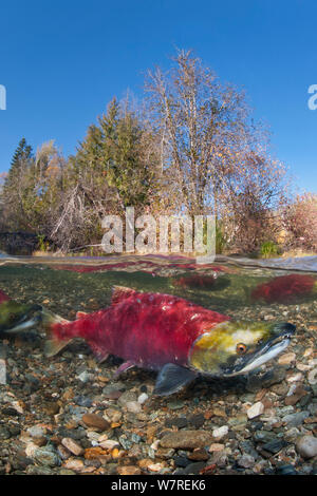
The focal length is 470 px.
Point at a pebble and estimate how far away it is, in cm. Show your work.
Position in the image: (186, 439)
Opposite edges: (160, 441), (211, 438)
Apparent size = sqrt((211 - 160)^2 + (441 - 438)^2) = 51 px
Real size ≈ 8.5 cm
Distance = focal length * real size / apparent size = 470 * 8.5 / 51 = 78.3 cm
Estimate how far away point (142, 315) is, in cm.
89.0
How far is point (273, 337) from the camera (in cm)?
75.0
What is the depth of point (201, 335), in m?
0.776
